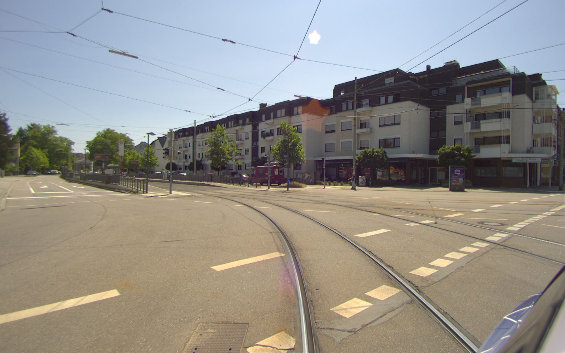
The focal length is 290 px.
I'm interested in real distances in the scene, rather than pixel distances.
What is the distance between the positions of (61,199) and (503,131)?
1664 inches

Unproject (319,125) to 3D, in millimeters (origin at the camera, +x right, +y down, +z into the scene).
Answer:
(6275, -7133, 45392)

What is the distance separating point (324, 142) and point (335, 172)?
4864mm

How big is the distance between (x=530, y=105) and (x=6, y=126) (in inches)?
3410

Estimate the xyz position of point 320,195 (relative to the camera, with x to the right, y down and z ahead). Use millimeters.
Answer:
(2776, 1444, 19637)

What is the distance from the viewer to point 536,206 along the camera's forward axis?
13490mm

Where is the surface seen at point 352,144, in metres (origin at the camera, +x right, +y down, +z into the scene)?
(10.38, -3.88, 41.19)

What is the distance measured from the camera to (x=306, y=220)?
9311mm

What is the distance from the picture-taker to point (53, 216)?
1046 cm

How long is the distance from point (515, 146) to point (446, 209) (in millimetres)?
28251

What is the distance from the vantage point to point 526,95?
32.0 m

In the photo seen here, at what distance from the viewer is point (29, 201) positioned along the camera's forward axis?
51.8 feet

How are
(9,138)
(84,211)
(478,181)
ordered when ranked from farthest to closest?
(9,138), (478,181), (84,211)

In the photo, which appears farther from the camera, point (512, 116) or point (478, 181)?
point (478, 181)

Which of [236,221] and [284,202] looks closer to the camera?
[236,221]

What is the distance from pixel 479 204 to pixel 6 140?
264 feet

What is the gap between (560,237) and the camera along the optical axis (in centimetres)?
688

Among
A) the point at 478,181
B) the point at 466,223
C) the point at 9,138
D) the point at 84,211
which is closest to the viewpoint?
the point at 466,223

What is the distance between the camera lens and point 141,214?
10.7m

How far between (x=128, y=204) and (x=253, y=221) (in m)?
8.10

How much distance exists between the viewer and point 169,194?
19780mm

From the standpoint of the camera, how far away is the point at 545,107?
3480 centimetres

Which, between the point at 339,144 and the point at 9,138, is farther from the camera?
the point at 9,138
